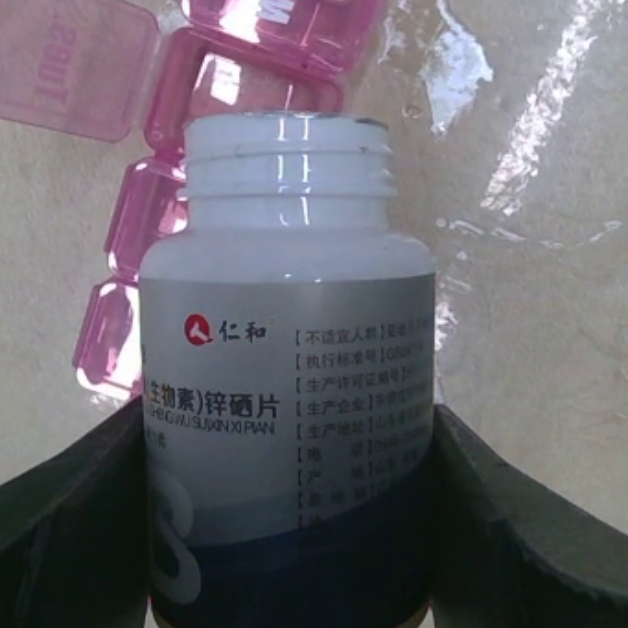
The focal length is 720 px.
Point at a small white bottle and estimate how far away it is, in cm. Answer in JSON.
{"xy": [288, 314], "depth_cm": 10.3}
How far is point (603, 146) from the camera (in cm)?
17.6
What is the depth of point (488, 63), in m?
0.171
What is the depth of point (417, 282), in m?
0.114
